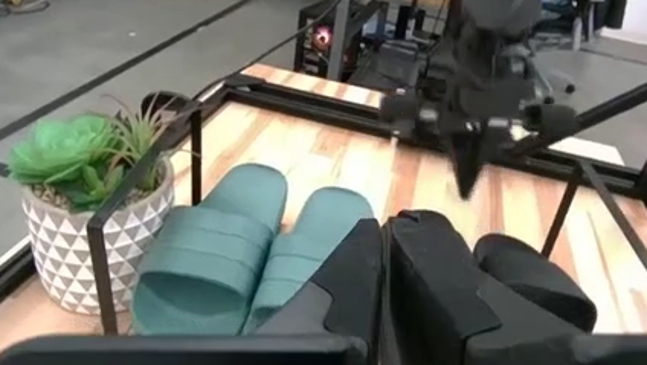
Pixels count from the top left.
> What's the camera depth reading for the surface at <110, 188>? Write numbers in words.
four hundred forty-one millimetres
> Range to the white patterned pot at <61, 249>? Write numbers in words.
four hundred thirty-nine millimetres
> Depth of the surface at <508, 156> from the viewer? Write numbers in words.
eight hundred twenty-one millimetres
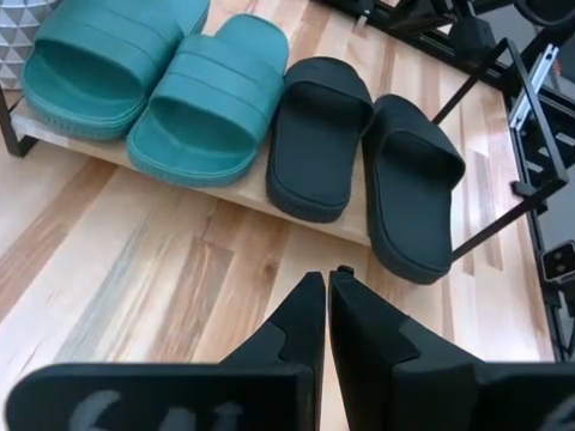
> What's the camera depth reading for the shelf plank at <80, 146>? Write numbers in words.
three hundred twenty-one millimetres
> Range to the surface at <449, 85>? Write numbers in words.
six hundred ninety-five millimetres
> Depth of the surface at <423, 44> from the viewer? Write numbers in words.
seven hundred twenty-seven millimetres
